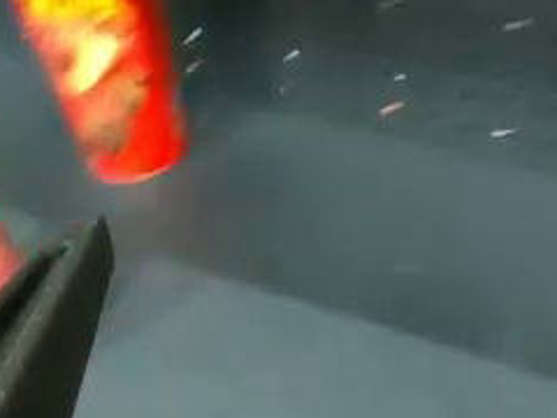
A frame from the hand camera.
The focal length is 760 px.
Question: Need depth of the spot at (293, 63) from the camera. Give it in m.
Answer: 0.510

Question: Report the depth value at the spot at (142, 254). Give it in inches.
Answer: 17.6

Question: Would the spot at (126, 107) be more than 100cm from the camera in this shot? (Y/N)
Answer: N

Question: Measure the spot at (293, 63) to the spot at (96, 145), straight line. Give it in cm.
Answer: 13.7

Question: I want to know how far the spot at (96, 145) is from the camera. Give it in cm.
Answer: 48.4

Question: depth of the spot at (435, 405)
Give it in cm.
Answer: 35.4

